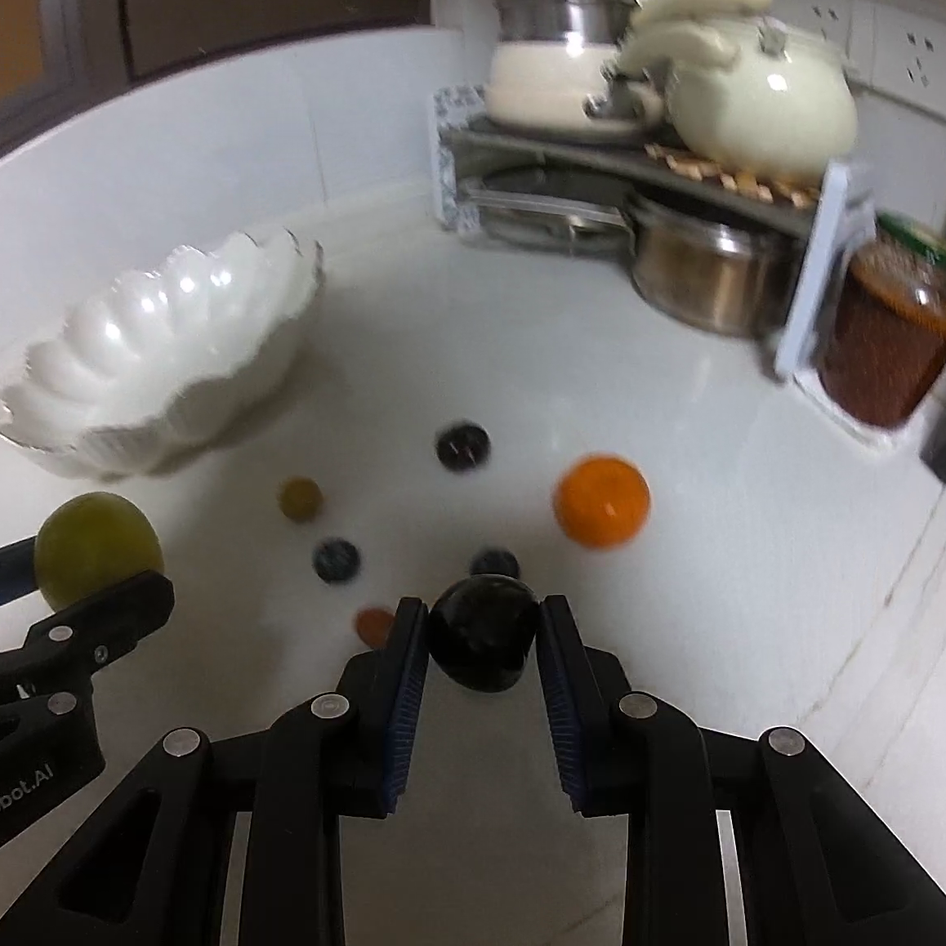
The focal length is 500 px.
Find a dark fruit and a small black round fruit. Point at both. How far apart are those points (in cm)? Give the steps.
Dark fruit: pixel (481, 626), depth ≈ 11.2 cm
Small black round fruit: pixel (495, 560), depth ≈ 22.2 cm
Gap across the image ≈ 0.7 cm
Depth gap = 22.2 − 11.2 = 11.0 cm
Distance = √(gap across the image² + depth gap²) = √(0.7² + 11.0²) = 11.0 cm
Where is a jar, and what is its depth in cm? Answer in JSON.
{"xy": [867, 383], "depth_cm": 27.1}
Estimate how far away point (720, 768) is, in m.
0.06
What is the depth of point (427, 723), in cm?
18.3
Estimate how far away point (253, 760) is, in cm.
6.5
